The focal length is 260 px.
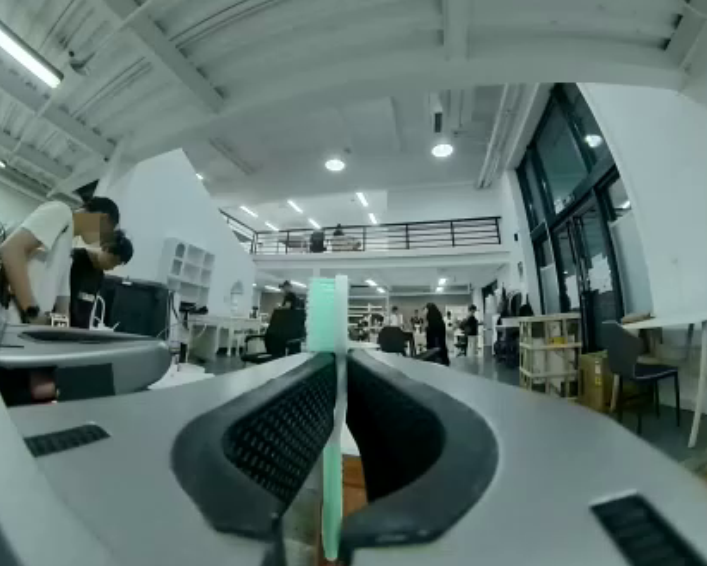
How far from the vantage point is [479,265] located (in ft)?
20.724

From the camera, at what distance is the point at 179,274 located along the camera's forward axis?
365.4 cm

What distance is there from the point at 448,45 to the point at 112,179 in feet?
10.757

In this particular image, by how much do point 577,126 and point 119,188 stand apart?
6.169 meters

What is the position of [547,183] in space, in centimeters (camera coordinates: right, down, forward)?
(387.4, -176.9, 417.8)

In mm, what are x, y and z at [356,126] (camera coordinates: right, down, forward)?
(104, -3752, 5498)

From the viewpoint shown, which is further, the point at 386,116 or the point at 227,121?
the point at 386,116

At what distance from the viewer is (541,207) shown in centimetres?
453.8

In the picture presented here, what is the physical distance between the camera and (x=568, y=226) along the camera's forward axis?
351.4cm

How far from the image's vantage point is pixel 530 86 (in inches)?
118.39

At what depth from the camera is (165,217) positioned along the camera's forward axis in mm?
3327

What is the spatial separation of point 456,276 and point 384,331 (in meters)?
4.050

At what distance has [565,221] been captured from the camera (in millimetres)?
3639

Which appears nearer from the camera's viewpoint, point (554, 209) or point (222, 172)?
point (554, 209)

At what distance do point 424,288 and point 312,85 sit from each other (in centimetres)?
716.7

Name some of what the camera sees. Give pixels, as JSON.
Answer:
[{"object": "pale green toothbrush", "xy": [329, 449]}]

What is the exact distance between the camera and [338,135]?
5839 mm

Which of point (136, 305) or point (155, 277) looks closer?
point (136, 305)
